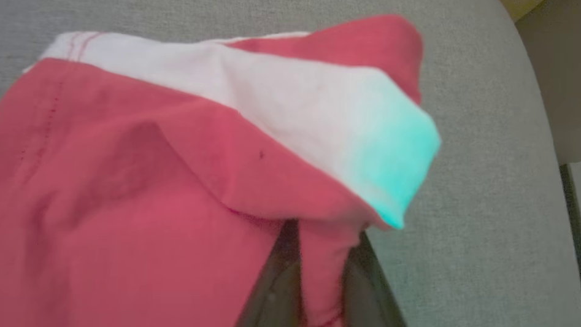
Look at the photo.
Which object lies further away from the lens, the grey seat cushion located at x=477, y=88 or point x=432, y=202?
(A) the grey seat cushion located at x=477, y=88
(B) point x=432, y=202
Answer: A
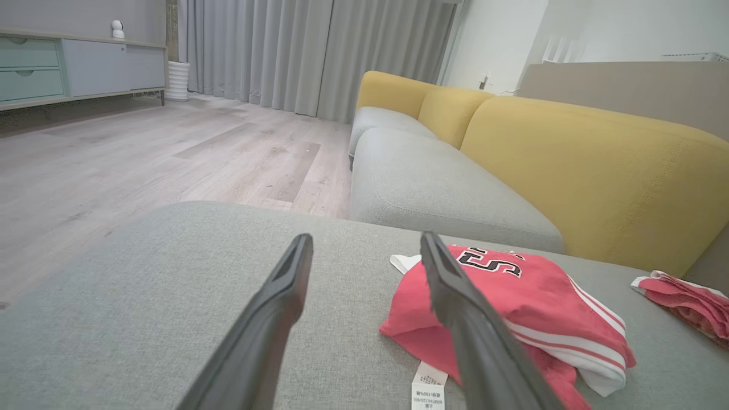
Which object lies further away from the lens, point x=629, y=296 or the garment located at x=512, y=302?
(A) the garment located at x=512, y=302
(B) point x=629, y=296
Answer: B
